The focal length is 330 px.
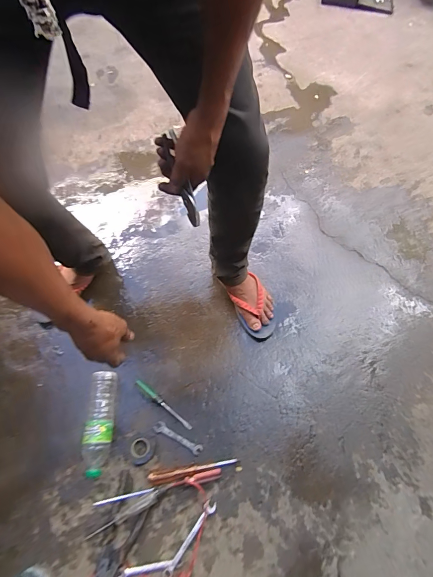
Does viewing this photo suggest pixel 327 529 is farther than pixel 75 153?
No

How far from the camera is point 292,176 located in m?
1.15

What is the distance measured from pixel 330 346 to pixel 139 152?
92.2 cm

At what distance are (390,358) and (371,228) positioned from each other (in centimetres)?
42.3

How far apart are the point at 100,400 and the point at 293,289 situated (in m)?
0.58

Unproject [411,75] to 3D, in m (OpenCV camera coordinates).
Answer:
(0.826, -0.903, 1.334)

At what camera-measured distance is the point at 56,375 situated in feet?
2.87

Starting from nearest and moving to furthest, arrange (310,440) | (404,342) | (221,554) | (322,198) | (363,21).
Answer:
(221,554) → (310,440) → (404,342) → (322,198) → (363,21)

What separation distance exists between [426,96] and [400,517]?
4.809 feet

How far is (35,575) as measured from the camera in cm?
68.1

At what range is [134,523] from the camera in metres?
0.73

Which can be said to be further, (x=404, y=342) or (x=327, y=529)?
(x=404, y=342)

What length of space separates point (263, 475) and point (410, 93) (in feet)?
4.97

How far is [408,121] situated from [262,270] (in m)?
0.94

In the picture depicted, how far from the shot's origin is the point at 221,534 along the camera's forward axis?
2.369 ft

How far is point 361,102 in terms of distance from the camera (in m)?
1.31

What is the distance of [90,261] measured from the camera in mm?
870

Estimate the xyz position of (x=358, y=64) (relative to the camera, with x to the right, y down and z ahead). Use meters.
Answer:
(0.632, -0.999, 1.412)

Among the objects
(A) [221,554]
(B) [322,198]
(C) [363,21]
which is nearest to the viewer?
(A) [221,554]

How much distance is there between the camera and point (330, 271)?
99.2 centimetres

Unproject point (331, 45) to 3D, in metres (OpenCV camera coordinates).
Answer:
(0.540, -1.143, 1.493)

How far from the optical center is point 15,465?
787 mm

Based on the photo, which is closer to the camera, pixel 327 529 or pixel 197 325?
pixel 327 529
